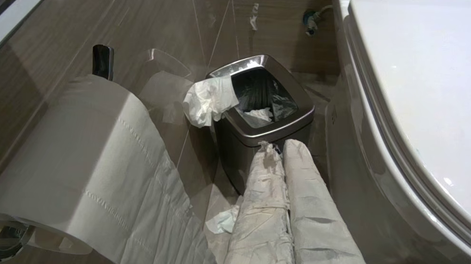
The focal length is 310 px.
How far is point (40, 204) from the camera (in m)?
0.15
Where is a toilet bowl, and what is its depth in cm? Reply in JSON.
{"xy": [440, 119], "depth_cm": 38.5}
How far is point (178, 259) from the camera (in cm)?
30.5
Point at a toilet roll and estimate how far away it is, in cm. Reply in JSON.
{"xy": [89, 185], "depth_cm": 16.8}
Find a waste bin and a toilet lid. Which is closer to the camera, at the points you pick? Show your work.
Waste bin: pixel (286, 122), depth ≈ 59.5 cm
Toilet lid: pixel (457, 54), depth ≈ 45.0 cm
Comparison: 45.0 < 59.5
Answer: toilet lid
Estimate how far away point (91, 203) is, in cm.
16.8
